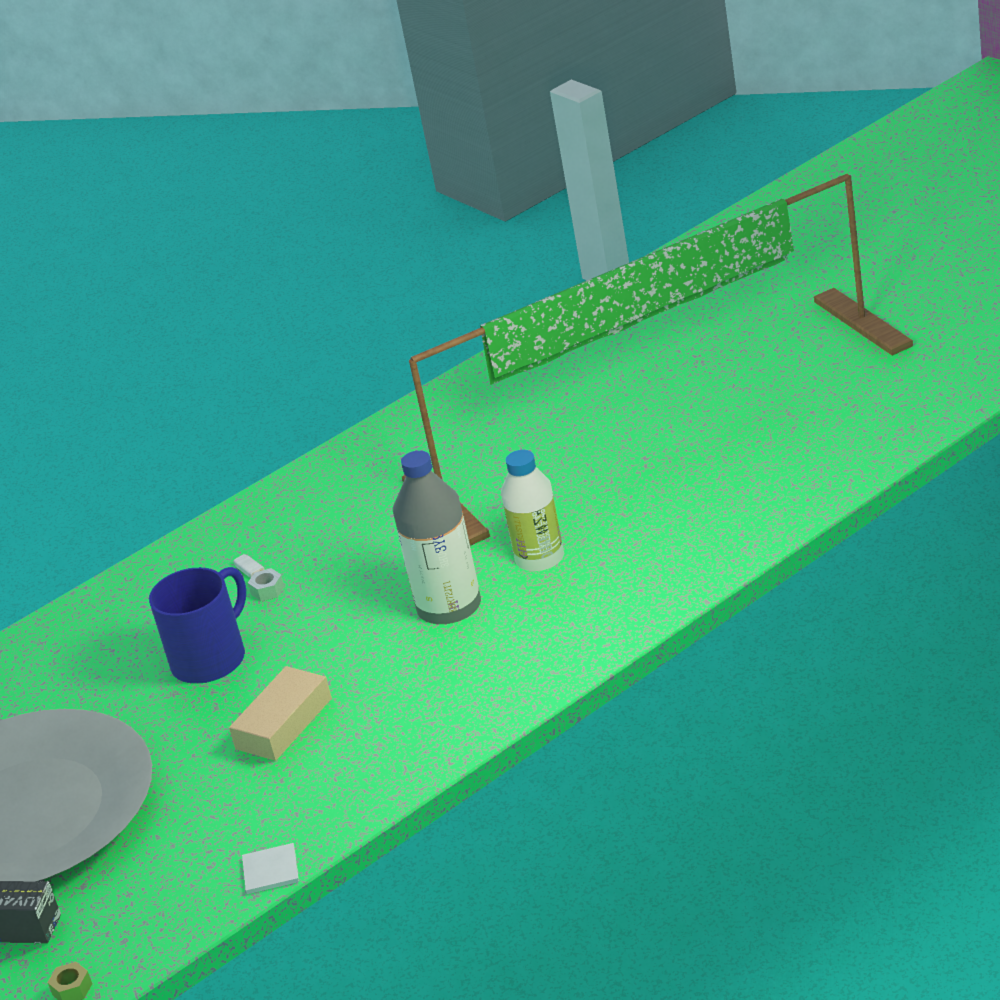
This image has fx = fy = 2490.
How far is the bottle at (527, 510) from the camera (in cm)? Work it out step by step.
Actual size ≈ 5.2 cm
Edges: (505, 515), (554, 505)
Size in the image = √((554 - 505)² + (515 - 505)²) = 50 px
Depth = focal length × actual size / size in the image = 2490 × 5.2 / 50 = 259.0 cm
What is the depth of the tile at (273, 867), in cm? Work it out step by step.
Actual size ≈ 4.9 cm
Edges: (244, 874), (295, 862)
Size in the image = √((295 - 244)² + (874 - 862)²) = 52 px
Depth = focal length × actual size / size in the image = 2490 × 4.9 / 52 = 234.6 cm
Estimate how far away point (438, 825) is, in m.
3.287
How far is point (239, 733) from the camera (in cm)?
246.2
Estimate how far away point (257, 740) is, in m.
2.453
